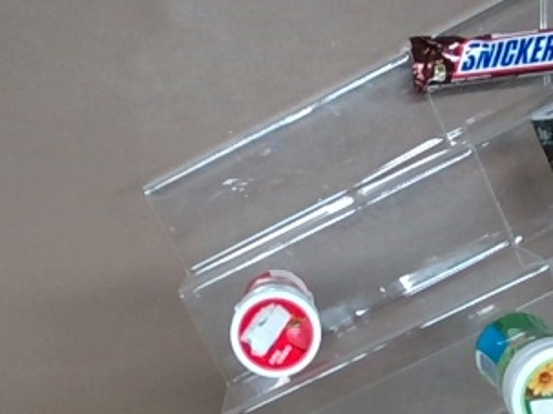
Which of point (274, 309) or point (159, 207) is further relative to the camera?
point (159, 207)

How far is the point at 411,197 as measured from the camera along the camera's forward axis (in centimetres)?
56.8

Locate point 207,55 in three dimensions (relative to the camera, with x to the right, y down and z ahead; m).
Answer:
(-0.053, -0.115, 0.565)

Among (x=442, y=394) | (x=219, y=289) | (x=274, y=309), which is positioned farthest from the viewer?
(x=219, y=289)

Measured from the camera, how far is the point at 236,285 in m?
0.57

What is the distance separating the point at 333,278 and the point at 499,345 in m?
0.21

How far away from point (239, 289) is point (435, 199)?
0.553 feet

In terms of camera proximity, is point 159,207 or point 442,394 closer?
point 442,394

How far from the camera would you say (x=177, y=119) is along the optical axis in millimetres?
567

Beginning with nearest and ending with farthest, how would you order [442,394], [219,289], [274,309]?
[274,309]
[442,394]
[219,289]

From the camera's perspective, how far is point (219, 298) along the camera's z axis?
0.57 metres

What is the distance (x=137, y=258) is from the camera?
1.897 ft

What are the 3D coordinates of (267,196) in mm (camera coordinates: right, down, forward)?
(-7, -8, 568)

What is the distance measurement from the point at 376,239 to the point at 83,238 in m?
0.23

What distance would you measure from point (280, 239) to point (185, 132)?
0.364 ft

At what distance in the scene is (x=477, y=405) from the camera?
49.6 cm

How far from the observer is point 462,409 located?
19.79 inches

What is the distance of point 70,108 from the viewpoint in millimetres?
570

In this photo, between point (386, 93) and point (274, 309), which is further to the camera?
point (386, 93)

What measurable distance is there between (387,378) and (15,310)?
305 mm

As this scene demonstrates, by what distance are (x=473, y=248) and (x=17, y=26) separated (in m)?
0.39

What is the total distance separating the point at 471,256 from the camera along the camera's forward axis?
570 millimetres

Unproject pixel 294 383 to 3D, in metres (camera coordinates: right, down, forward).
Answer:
(0.013, 0.130, 0.524)
